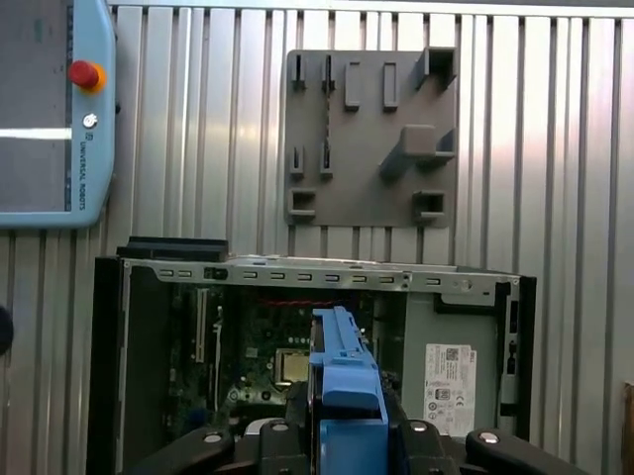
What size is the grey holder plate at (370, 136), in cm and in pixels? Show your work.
Actual size ~ 21.2 cm
Edges: (370, 51), (370, 225)
Apparent size = 225 - 51 = 174 px
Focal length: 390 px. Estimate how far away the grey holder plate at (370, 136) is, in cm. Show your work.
Depth = focal length * actual size / apparent size = 390 * 21.2 / 174 = 47.5 cm
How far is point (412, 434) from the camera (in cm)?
10.6
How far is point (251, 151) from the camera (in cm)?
48.9
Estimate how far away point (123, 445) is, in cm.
32.2
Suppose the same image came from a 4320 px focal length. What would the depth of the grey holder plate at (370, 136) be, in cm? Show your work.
Depth = focal length * actual size / apparent size = 4320 * 21.2 / 174 = 526.3 cm
